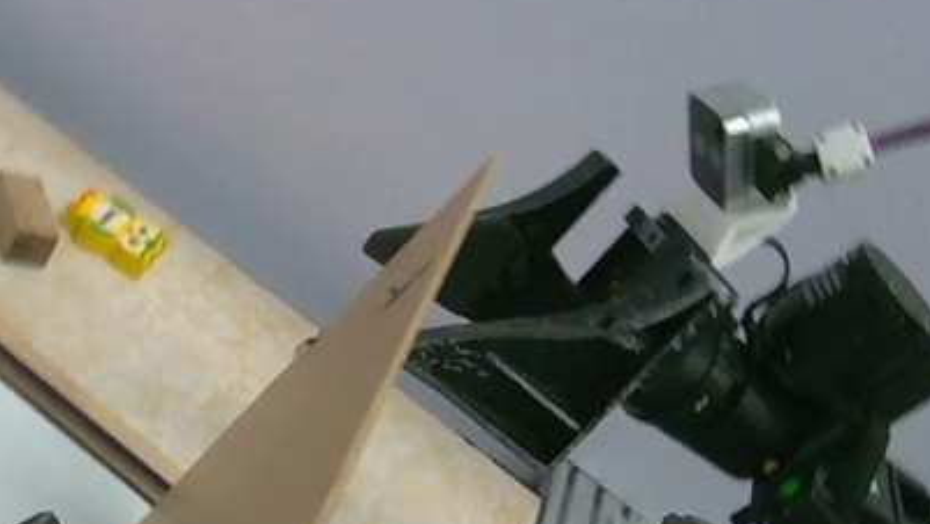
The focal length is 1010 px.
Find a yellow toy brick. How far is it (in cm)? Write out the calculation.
Pixel: (105, 226)
Edges: (69, 204), (157, 257)
Apparent span = sqrt((157 - 69)^2 + (257 - 204)^2) = 103 px
Real span: about 7.1 cm
Distance = focal length * real span / apparent span = 1010 * 7.1 / 103 = 69.6 cm
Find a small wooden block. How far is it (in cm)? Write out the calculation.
Pixel: (17, 200)
Edges: (9, 172), (36, 266)
Apparent span = sqrt((36 - 9)^2 + (266 - 172)^2) = 98 px
Real span: about 6.8 cm
Distance = focal length * real span / apparent span = 1010 * 6.8 / 98 = 70.1 cm
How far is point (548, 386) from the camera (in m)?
0.395
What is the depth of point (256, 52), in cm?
79.1
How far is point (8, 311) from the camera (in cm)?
63.6
